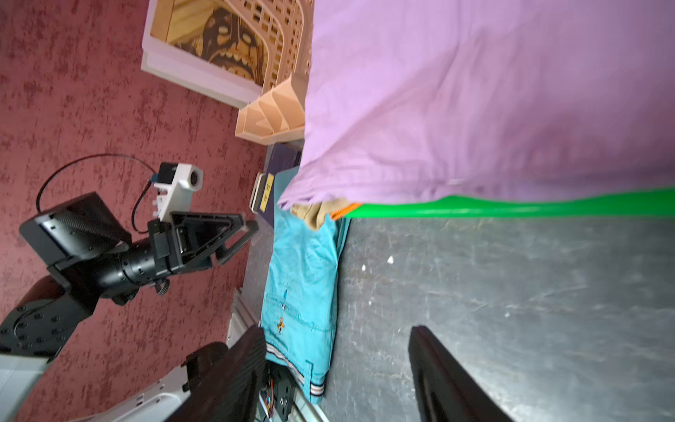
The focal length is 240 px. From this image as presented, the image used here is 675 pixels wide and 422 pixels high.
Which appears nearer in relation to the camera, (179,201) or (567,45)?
(567,45)

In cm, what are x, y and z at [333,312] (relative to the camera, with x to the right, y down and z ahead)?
(0.1, 14.9, 36.5)

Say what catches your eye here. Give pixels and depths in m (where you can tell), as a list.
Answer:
- green basket [511, 208]
- dark book [282, 161]: 0.588 m

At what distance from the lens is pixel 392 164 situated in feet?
0.510

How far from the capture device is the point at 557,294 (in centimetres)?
18.1

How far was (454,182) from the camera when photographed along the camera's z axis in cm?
13.1

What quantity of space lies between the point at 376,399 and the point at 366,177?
27.7cm

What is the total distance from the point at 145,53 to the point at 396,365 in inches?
26.67

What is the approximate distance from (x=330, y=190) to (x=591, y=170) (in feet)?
0.473

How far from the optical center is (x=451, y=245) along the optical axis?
0.822 feet

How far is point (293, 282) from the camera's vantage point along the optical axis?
1.415 feet

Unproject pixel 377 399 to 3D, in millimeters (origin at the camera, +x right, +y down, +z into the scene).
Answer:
(55, 223, 296)

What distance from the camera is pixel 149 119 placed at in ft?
1.933

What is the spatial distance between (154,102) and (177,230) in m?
0.479

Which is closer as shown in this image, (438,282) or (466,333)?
(466,333)

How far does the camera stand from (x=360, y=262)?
35.4 centimetres

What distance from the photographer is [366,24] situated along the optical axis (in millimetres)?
235

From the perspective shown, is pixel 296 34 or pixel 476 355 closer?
pixel 476 355
